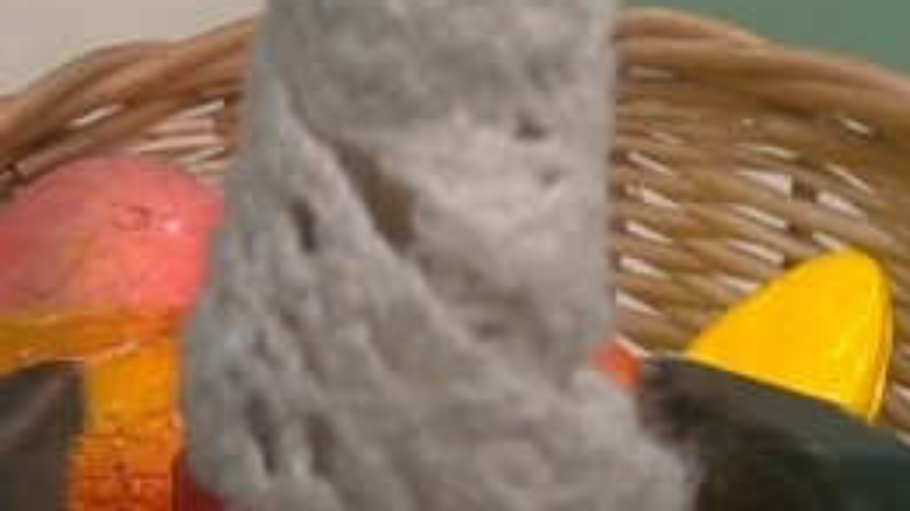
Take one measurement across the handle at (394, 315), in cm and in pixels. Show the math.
Actual span ≈ 1.9 cm
Edge pixels: (194, 315), (610, 315)
Span in the image = 610 - 194 = 416 px
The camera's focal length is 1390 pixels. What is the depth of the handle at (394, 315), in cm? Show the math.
Distance = focal length · actual span / span in the image = 1390 · 1.9 / 416 = 6.3 cm
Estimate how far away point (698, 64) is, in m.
0.221
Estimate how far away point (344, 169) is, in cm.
6.2
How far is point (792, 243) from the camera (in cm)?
23.1
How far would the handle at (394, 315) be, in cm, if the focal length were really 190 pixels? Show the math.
Distance = focal length · actual span / span in the image = 190 · 1.9 / 416 = 0.9 cm
